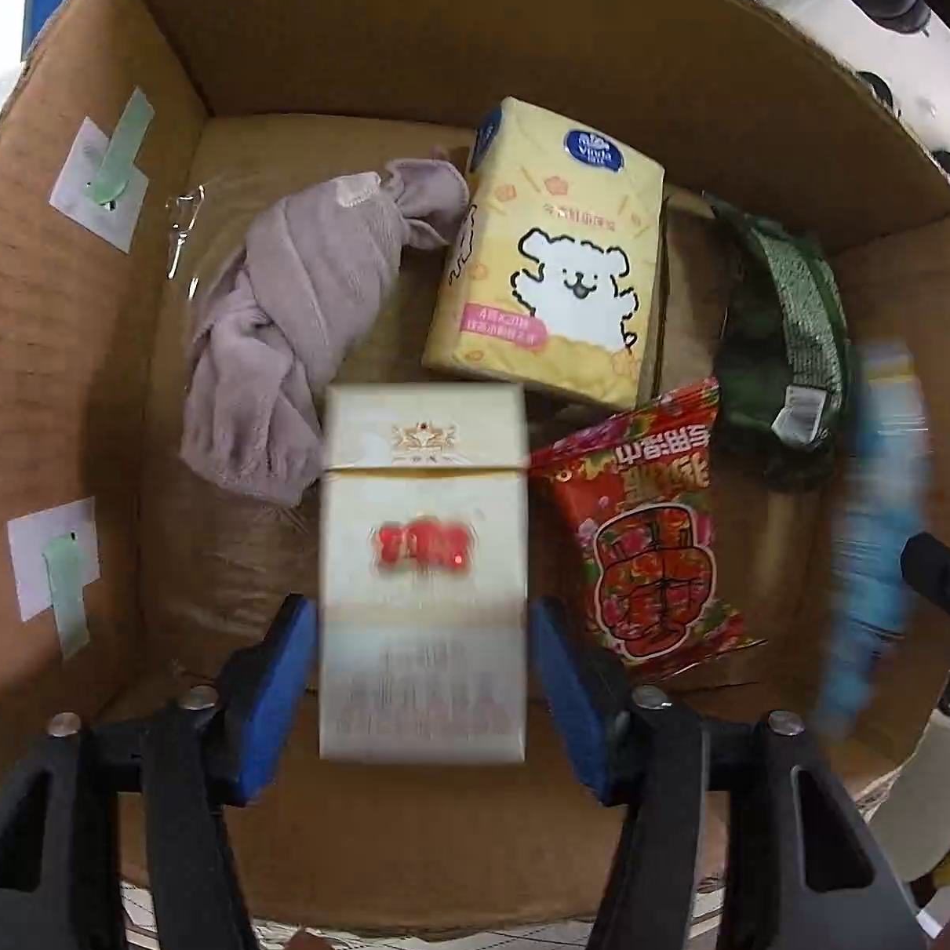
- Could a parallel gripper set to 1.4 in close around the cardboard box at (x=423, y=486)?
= No
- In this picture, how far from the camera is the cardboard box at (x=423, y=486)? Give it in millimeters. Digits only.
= 121
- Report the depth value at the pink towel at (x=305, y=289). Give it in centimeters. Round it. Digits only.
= 12
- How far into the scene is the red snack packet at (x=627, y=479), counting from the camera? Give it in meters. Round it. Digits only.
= 0.15
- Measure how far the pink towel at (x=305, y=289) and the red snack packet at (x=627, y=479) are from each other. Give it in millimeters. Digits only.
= 118
